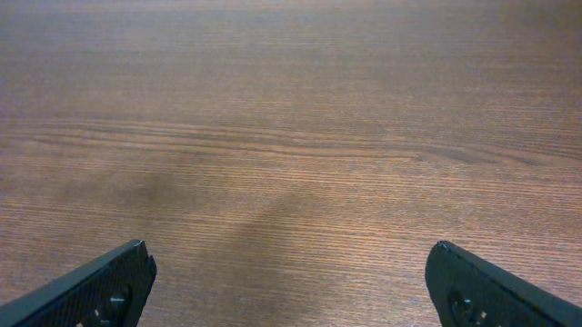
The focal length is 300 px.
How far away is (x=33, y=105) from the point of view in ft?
1.082

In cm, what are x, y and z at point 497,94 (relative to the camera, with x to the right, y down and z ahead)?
(21.4, -6.9, 29.9)

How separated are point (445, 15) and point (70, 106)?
47.9 centimetres

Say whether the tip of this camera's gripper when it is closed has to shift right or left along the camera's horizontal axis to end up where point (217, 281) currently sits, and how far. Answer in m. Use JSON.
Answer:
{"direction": "left", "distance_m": 0.049}

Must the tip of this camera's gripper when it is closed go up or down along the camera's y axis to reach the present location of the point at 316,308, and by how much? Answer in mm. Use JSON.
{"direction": "down", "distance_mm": 60}

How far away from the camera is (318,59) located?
1.149 feet

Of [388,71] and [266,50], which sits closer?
[388,71]

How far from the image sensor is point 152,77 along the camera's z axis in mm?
347

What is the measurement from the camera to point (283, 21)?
1.337ft

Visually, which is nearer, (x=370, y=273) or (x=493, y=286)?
(x=493, y=286)

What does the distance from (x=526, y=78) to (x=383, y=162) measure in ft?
0.659

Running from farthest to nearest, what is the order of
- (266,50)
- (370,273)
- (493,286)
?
(266,50) > (370,273) > (493,286)

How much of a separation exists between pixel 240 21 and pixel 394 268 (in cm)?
37.2

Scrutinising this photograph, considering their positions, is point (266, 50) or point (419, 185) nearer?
point (419, 185)

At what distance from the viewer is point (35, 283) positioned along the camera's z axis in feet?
0.690

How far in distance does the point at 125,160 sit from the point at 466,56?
0.384 metres

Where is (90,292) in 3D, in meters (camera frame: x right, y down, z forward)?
(-0.046, 0.030, 0.067)

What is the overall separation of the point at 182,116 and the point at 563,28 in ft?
1.531

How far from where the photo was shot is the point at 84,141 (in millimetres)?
292

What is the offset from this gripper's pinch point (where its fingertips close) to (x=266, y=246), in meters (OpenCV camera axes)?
(-0.016, 0.027, 0.123)

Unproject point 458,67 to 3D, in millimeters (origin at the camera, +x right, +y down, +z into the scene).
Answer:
(191, -106, 328)

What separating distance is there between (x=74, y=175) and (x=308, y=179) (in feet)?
0.701

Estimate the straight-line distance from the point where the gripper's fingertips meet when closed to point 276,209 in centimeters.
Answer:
14.1

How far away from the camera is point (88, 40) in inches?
16.01

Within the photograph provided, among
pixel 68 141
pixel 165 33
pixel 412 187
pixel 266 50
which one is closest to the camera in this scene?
pixel 412 187

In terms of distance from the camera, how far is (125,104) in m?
0.321

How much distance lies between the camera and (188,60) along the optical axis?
36.5 cm
